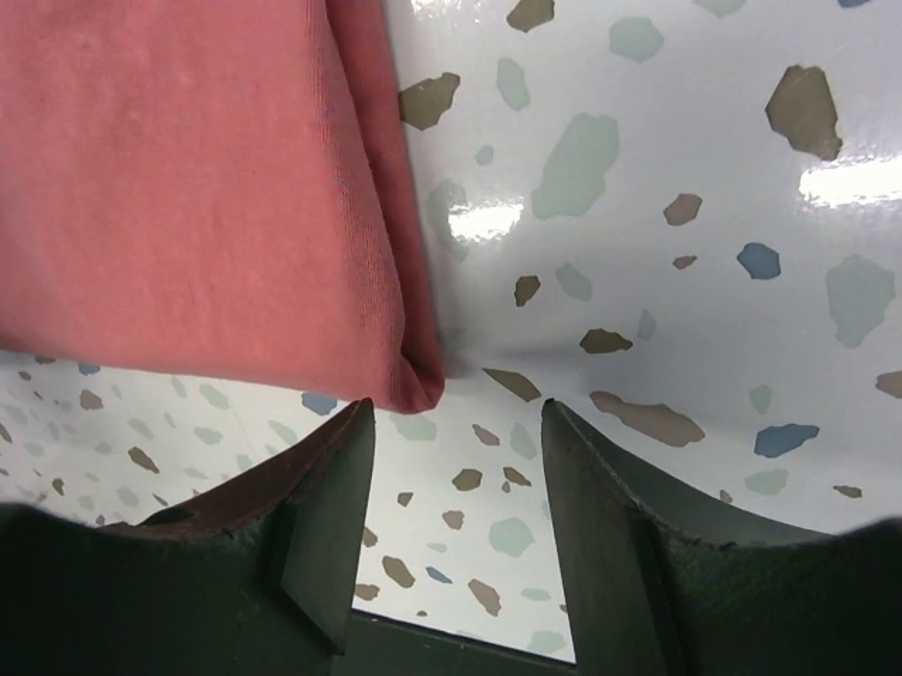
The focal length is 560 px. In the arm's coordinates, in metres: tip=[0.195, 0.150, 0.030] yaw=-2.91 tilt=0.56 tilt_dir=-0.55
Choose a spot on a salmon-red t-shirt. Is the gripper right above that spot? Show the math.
Salmon-red t-shirt: at (183, 183)
Spot straight below the gripper: (488, 373)
Gap right in the picture ≈ -0.092 m
Gap up in the picture ≈ 0.051 m
Picture right, in the arm's axes = (cos(yaw), sin(yaw)) = (cos(-2.91), sin(-2.91)) = (-0.973, -0.230)
Picture up, in the arm's axes = (-sin(yaw), cos(yaw)) = (0.230, -0.973)
Move = gap right × picture right + gap up × picture up = -0.092 × (-0.973, -0.230) + 0.051 × (0.230, -0.973) = (0.101, -0.028) m
New position = tip + move = (0.195, 0.150) + (0.101, -0.028) = (0.296, 0.122) m
Distance to move = √(0.101² + (-0.028)²) = 0.105 m
Lined up (within 0.02 m)? 0.105 ≥ 0.02, so no
